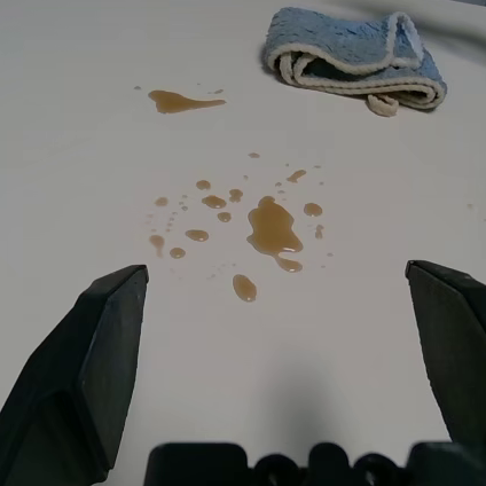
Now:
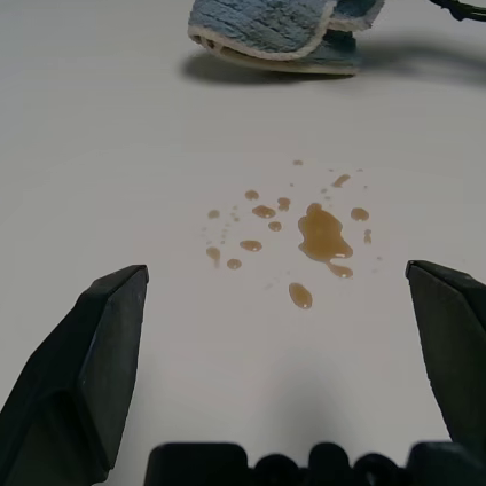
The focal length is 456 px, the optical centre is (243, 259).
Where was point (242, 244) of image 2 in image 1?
[188, 233]
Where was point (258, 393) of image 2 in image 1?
[191, 387]
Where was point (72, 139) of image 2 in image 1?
[18, 118]
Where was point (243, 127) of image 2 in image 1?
[201, 118]
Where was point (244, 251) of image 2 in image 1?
[189, 240]
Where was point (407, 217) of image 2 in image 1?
[360, 214]
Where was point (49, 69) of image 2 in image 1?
[1, 46]
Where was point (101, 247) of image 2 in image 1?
[36, 229]
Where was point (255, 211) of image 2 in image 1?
[204, 201]
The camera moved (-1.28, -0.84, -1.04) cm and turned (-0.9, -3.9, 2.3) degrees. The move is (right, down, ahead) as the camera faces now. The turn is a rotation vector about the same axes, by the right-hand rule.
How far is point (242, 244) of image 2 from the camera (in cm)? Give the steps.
In image 1: (188, 233)
Lens distortion: small
Without the rotation = (188, 233) rotated by (0.9, 3.9, -2.3) degrees = (218, 228)
Shift in x = 218 - 242 = -24 px
Pixels from centre = 218 - 243 = -25 px
Depth = (focal length * move right - pixels from centre * move ahead) / shift = (456 * (-1.28) - (-25) * (-1.04)) / (-24) = (-583.68 - 26) / (-24) = -609.68 / (-24) = 25.4 cm
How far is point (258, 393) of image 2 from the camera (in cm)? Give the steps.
In image 1: (191, 387)
Lens distortion: small
Without the rotation = (191, 387) rotated by (0.9, 3.9, -2.3) degrees = (227, 380)
Shift in x = 227 - 258 = -31 px
Pixels from centre = 227 - 243 = -16 px
Depth = (focal length * move right - pixels from centre * move ahead) / shift = (456 * (-1.28) - (-16) * (-1.04)) / (-31) = (-583.68 - 16.64) / (-31) = -600.32 / (-31) = 19.4 cm
